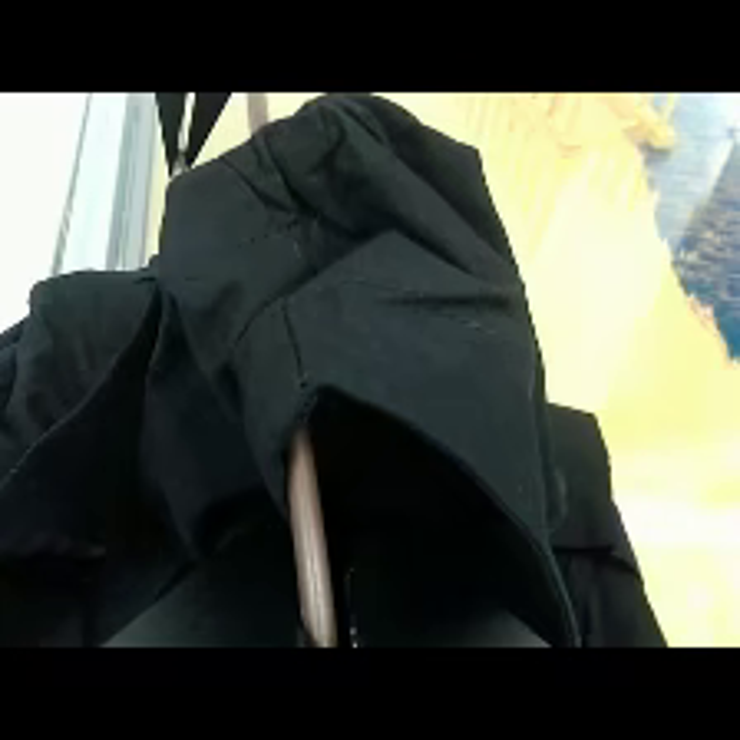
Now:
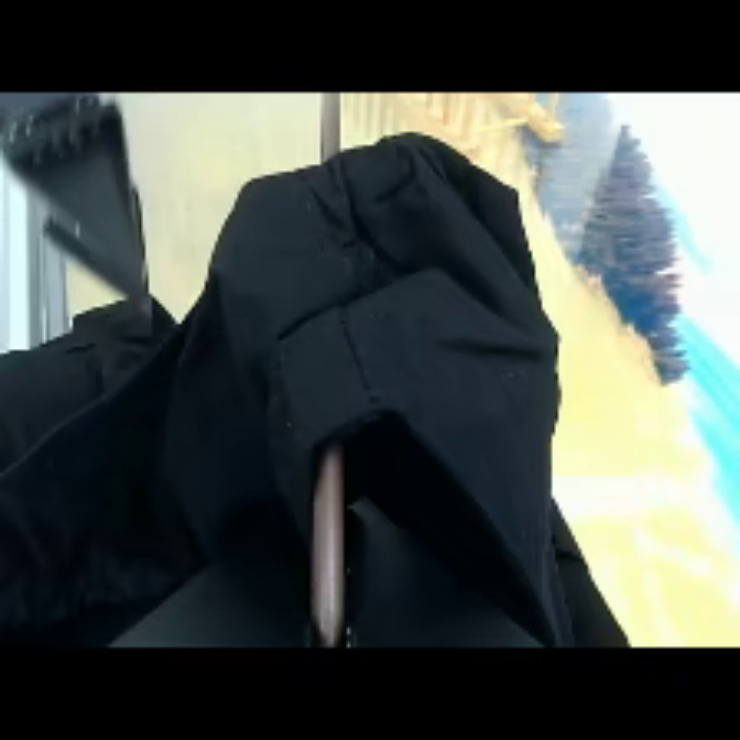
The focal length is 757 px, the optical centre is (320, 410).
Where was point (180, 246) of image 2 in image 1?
hidden
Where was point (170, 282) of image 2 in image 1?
hidden
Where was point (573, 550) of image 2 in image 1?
[628, 558]
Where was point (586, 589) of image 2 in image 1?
[638, 604]
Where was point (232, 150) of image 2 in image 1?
hidden
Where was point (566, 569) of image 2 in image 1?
[619, 580]
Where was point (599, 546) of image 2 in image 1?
[656, 565]
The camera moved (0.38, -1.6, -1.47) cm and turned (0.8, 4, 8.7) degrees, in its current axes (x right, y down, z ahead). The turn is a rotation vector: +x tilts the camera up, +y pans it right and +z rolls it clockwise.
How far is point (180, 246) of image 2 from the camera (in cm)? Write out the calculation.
Match in image 1: hidden, so can't triangulate
Depth ~ 69.1 cm
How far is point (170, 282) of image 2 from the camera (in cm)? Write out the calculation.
Match in image 1: hidden, so can't triangulate
Depth ~ 65.7 cm
